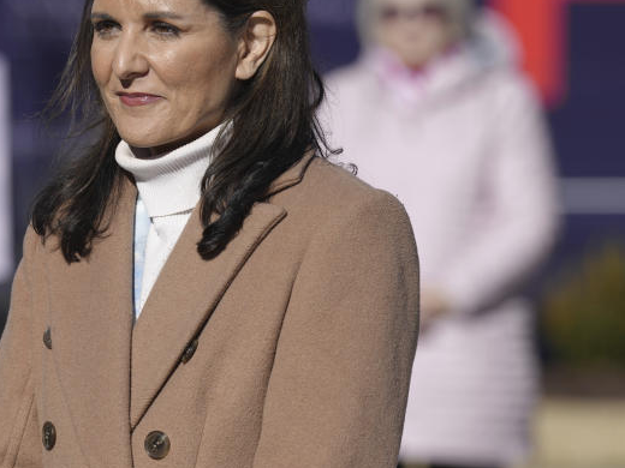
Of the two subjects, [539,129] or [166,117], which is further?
[539,129]

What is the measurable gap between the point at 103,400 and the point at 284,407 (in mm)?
308

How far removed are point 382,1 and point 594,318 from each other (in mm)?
8331

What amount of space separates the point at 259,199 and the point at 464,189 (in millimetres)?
4946

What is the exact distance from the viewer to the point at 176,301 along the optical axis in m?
4.51

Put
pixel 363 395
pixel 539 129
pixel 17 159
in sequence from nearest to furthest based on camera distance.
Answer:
pixel 363 395
pixel 539 129
pixel 17 159

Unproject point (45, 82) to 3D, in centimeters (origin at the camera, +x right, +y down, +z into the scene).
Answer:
(-135, -77, 1837)

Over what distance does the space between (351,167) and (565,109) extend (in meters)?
13.9

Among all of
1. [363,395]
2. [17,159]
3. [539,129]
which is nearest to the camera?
[363,395]

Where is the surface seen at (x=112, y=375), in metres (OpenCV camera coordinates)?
(-0.25, 0.18, 4.52)

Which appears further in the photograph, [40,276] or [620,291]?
[620,291]

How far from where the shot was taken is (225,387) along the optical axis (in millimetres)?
4411

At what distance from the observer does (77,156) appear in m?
5.04

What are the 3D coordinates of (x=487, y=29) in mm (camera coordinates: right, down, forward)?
(495, -580, 10294)

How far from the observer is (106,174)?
4.85 m

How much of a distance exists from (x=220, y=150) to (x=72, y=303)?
284 mm

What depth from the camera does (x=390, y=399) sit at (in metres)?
4.35

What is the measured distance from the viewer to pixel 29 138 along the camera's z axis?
58.4 feet

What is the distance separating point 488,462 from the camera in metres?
9.45

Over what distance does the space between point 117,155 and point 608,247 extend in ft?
44.6

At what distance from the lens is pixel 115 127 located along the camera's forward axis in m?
4.80

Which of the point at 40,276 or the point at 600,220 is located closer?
the point at 40,276

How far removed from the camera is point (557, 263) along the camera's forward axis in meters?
18.6
